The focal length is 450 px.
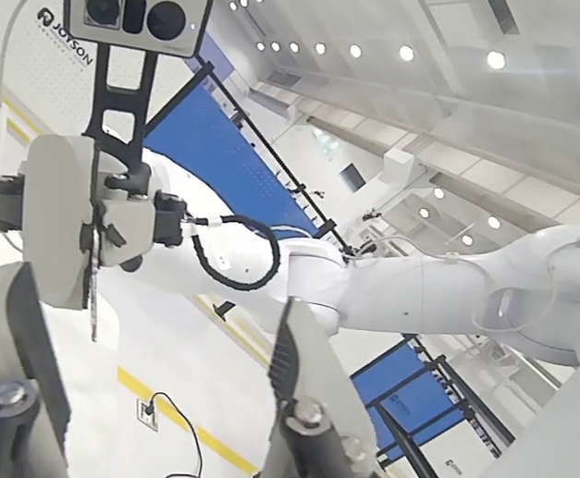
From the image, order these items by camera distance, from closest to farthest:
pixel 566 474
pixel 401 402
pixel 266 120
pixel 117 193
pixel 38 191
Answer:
pixel 38 191
pixel 117 193
pixel 566 474
pixel 401 402
pixel 266 120

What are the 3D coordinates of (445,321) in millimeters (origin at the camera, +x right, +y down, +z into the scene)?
(156, 85, 491)

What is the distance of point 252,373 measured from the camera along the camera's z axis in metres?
3.554

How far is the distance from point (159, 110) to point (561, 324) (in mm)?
2836

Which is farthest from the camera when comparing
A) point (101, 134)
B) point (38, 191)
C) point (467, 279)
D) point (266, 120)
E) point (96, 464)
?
point (266, 120)

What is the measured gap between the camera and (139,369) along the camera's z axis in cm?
196.8

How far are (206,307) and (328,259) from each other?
3307 mm

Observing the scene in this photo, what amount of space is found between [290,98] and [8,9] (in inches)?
212.54

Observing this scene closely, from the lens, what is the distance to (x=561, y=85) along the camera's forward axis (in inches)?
257.14

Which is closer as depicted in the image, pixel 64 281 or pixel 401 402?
pixel 64 281

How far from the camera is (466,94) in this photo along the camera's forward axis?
7705mm

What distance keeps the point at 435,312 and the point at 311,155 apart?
6847 millimetres

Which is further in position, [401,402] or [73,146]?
[401,402]

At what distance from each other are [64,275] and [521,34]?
739.0cm

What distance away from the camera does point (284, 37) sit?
7.817m

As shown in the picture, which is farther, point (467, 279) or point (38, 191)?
point (467, 279)

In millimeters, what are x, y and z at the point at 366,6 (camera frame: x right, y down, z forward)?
(1094, -3451, 7550)

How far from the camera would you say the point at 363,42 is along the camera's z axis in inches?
307.77

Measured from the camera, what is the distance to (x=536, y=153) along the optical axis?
280.82 inches

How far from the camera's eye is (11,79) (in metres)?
2.514

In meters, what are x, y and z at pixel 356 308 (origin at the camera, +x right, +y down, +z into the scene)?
(0.068, 0.072, 0.482)

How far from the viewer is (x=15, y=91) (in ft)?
8.360

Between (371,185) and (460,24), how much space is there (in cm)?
235.9
